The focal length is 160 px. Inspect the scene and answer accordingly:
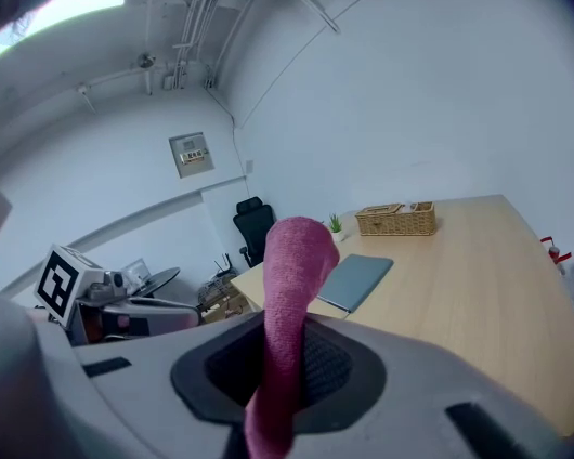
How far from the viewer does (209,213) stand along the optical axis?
205.1 centimetres

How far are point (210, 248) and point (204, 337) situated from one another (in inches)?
88.38

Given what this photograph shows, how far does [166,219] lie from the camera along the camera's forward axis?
1757 mm

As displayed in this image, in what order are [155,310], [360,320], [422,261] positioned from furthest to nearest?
1. [422,261]
2. [360,320]
3. [155,310]

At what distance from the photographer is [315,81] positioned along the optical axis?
1.02 meters

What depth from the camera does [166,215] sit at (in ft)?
5.76

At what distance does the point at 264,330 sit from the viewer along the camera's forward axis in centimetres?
8.4

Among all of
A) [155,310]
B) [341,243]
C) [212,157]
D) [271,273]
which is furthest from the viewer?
[212,157]

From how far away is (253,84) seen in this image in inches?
59.34

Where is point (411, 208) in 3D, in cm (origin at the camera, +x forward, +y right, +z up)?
(52.9, 46.5, 7.9)

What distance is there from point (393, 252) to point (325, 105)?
1196mm

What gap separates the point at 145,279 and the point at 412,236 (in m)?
2.05

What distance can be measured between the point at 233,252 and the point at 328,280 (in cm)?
195.4

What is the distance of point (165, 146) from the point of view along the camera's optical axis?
1671 millimetres

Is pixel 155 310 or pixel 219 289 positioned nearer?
pixel 155 310

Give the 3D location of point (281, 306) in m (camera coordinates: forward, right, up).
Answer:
(0.087, -0.003, -0.044)

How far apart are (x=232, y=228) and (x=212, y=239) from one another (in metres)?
0.31

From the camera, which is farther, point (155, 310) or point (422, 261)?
point (422, 261)

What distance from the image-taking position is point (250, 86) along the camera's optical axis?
1550 millimetres

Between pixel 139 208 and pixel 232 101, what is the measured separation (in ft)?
6.39

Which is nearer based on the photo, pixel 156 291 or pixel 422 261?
pixel 422 261

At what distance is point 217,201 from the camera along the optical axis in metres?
2.11

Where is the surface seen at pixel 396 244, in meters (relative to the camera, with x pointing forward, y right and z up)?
(0.523, 0.394, -0.052)
